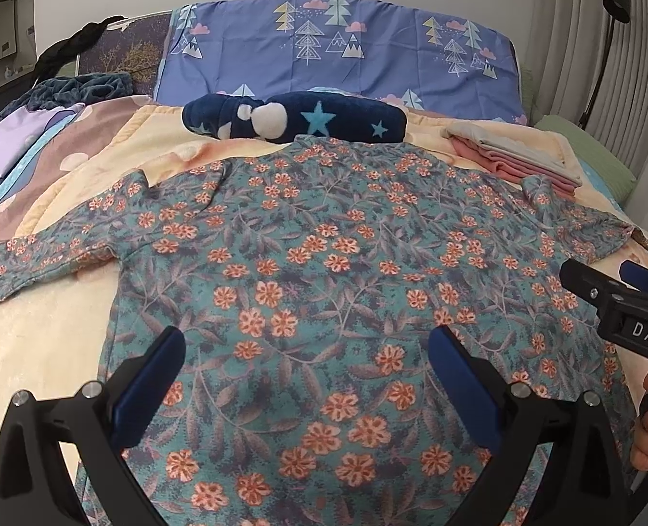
| point 178,410 z distance from camera | 5 inches |
| point 496,129 z distance from camera | 24 inches |
| point 176,387 z distance from camera | 6 inches |
